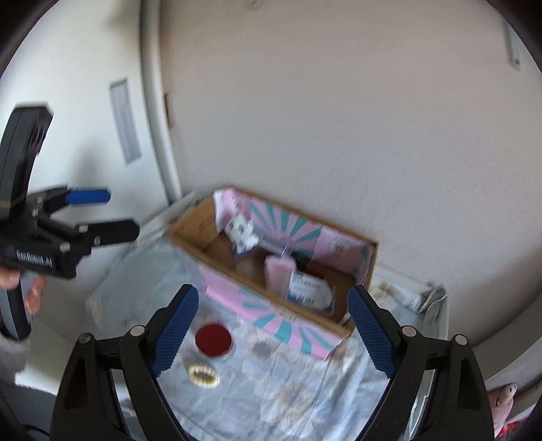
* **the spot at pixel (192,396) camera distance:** 23.1 centimeters
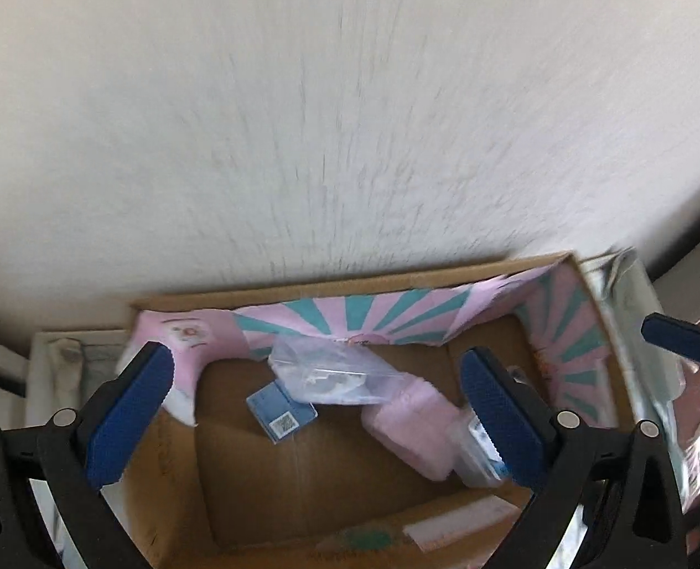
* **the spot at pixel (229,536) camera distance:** 19.0 centimeters
